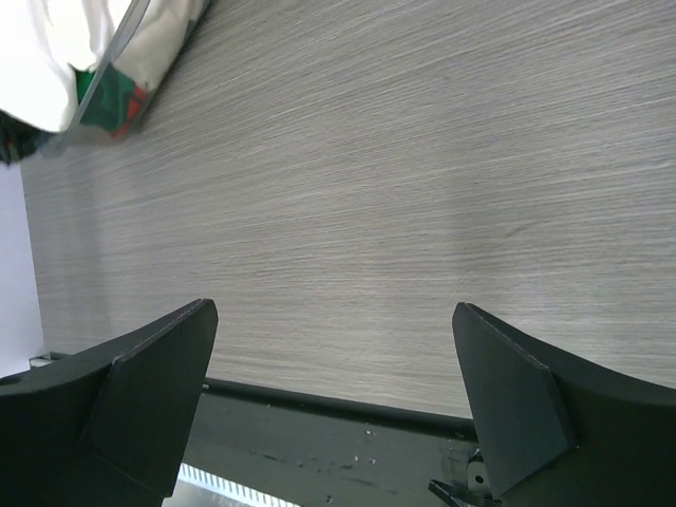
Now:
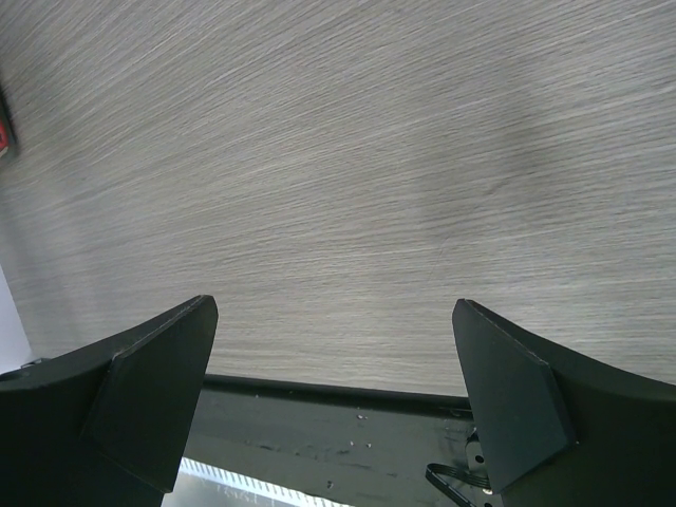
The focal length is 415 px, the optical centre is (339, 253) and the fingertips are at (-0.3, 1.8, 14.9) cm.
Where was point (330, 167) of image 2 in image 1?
[370, 199]
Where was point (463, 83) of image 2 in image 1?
[496, 141]
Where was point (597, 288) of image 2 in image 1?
[597, 326]
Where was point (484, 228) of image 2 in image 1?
[502, 265]
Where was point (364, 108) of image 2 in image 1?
[408, 152]
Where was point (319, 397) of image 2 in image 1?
[330, 411]
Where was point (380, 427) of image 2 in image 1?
[386, 444]
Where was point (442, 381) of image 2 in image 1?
[450, 402]
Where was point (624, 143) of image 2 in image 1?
[627, 204]
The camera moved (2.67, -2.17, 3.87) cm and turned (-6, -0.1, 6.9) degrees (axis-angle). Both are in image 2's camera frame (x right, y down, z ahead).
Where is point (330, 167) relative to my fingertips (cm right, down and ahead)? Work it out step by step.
Match in image 1: (370, 199)
Lens distortion: small
With the camera's turn undone = (370, 199) rotated by (6, 0.1, -6.9) degrees = (362, 151)
Parallax in x = 362 - 330 = 32 px
Pixels from centre = 362 - 339 = 23 px
Depth = (focal length * move right - pixels from centre * move ahead) / parallax = (415 * 2.67 - 23 * 3.87) / 32 = (1108.05 - 89.01) / 32 = 1019.04 / 32 = 31.8 cm
Right of the camera = (x - centre x) * depth / focal length = (330 - 339) * 31.8 / 415 = -0.7 cm
Down from the camera = (y - centre y) * depth / focal length = (167 - 253) * 31.8 / 415 = -6.6 cm
From the fingertips = (right, down, depth) - fingertips = (-0.7, -6.6, 31.8) - (-0.3, 1.8, 14.9) = (-0.4, -8.4, 16.9) cm
Between the fingers? no
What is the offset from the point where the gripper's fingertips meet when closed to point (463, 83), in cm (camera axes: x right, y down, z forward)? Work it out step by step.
Match in image 1: (496, 141)
Lens distortion: small
With the camera's turn undone = (496, 141) rotated by (6, 0.1, -6.9) degrees = (485, 74)
Parallax in x = 485 - 463 = 22 px
Pixels from centre = 485 - 339 = 146 px
Depth = (focal length * move right - pixels from centre * move ahead) / parallax = (415 * 2.67 - 146 * 3.87) / 22 = (1108.05 - 565.02) / 22 = 543.03 / 22 = 24.7 cm
Right of the camera ≈ 7.5 cm
Down from the camera ≈ -10.3 cm
From the fingertips = (right, down, depth) - fingertips = (7.5, -10.3, 24.7) - (-0.3, 1.8, 14.9) = (7.8, -12.1, 9.8) cm
Between the fingers? no
